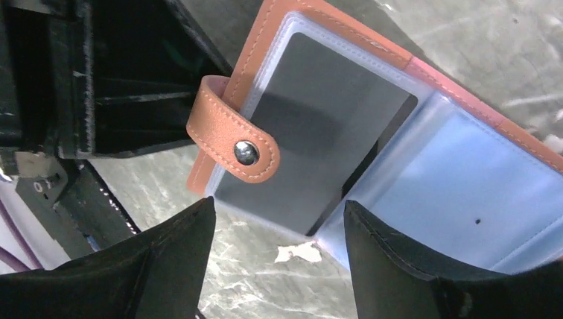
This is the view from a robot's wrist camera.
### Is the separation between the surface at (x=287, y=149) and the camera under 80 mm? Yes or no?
No

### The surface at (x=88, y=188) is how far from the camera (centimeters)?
27.5 cm

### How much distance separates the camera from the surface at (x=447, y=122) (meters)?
0.121 m

